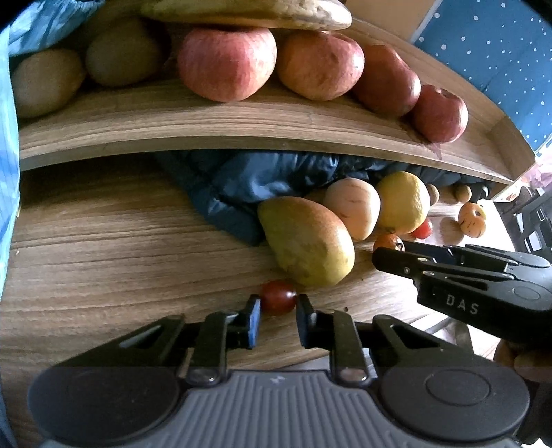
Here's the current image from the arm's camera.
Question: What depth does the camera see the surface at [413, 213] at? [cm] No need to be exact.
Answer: 20 cm

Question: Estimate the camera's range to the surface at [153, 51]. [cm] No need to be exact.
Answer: 12 cm

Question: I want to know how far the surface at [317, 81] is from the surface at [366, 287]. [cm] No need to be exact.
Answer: 16 cm

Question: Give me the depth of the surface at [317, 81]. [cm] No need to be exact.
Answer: 15 cm

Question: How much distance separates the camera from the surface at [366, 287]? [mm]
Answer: 201 mm

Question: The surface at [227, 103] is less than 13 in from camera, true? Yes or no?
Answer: yes

